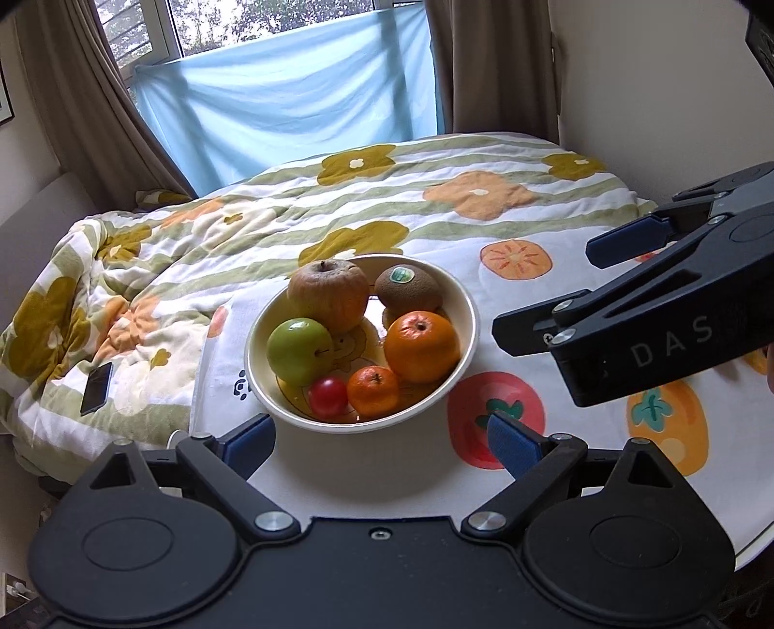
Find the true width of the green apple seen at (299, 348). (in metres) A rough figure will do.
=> 0.05 metres
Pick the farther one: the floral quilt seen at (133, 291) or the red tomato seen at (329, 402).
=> the floral quilt
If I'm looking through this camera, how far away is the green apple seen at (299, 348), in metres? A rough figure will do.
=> 0.27 metres
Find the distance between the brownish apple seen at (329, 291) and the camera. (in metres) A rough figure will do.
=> 0.29 metres
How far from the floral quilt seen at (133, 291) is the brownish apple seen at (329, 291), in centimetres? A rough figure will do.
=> 87 centimetres
